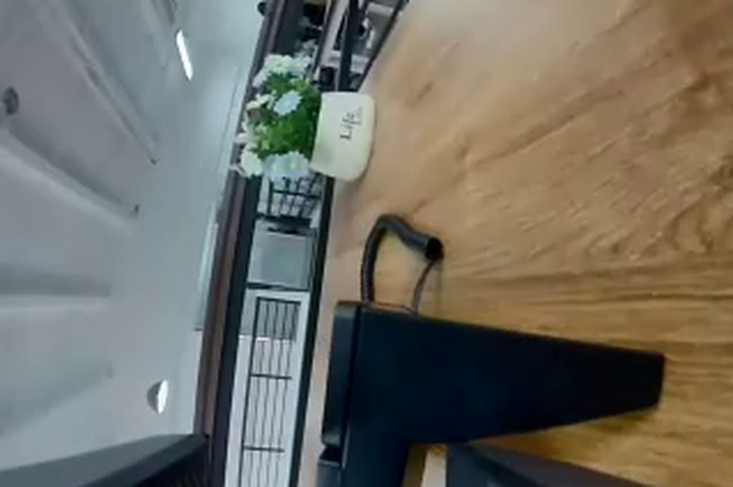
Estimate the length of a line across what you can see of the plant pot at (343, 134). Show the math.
Real size ≈ 12.2 cm
Opposite edges: (337, 179), (350, 92)
Apparent size = √((350 − 337)² + (179 − 92)²) = 88 px
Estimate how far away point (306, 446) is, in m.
0.604
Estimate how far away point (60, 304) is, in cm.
334.6
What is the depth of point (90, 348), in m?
4.024
